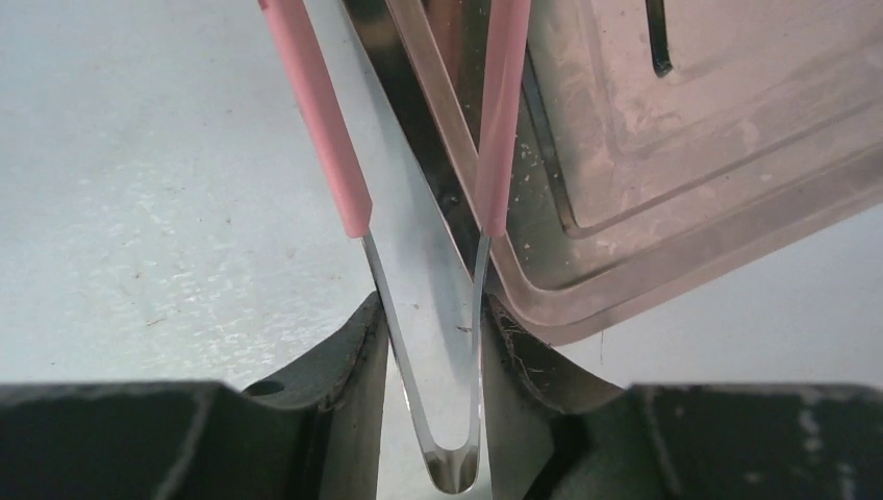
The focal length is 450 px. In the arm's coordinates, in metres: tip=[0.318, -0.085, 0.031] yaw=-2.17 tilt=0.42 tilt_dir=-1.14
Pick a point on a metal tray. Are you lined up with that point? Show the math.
Metal tray: pixel (700, 145)
Spot straight below the gripper: (423, 265)
Gap right in the picture ≈ 0.108 m
Gap up in the picture ≈ 0.041 m
Picture right, in the arm's axes = (cos(yaw), sin(yaw)) = (cos(-2.17), sin(-2.17)) = (-0.564, -0.826)
Picture up, in the arm's axes = (-sin(yaw), cos(yaw)) = (0.826, -0.564)
Move = gap right * picture right + gap up * picture up = 0.108 * (-0.564, -0.826) + 0.041 * (0.826, -0.564) = (-0.027, -0.112) m
Goal = tip + move = (0.318, -0.085) + (-0.027, -0.112) = (0.291, -0.197) m
Length of the move = sqrt((-0.027)^2 + (-0.112)^2) = 0.115 m
Lined up (within 0.02 m)? 0.115 >= 0.02, so no
